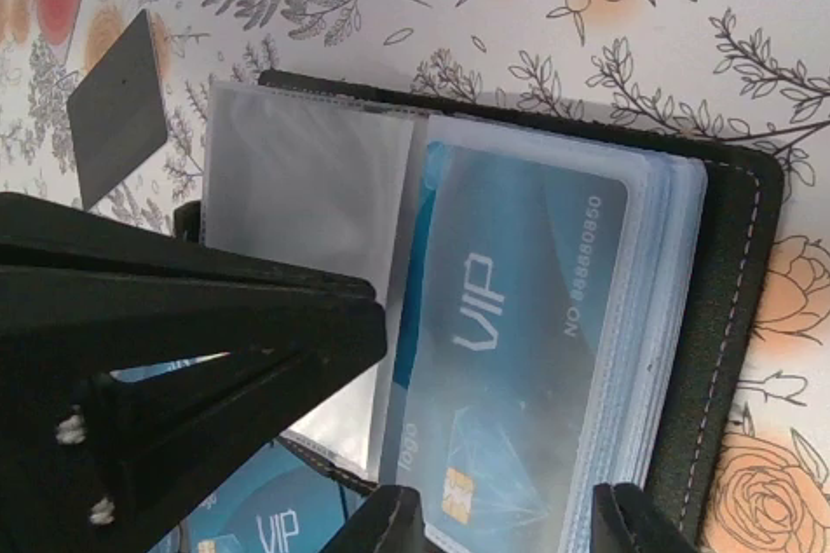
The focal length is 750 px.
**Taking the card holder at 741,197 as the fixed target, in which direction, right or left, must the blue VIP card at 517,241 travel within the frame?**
Right.

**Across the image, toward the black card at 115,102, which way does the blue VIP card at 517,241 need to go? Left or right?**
Left.

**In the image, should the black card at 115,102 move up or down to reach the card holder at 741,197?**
Down.

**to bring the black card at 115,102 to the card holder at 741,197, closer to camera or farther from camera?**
Closer.

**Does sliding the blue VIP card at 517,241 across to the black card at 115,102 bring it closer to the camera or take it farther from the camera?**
Farther.

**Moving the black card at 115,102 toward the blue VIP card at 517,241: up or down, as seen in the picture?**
Down.

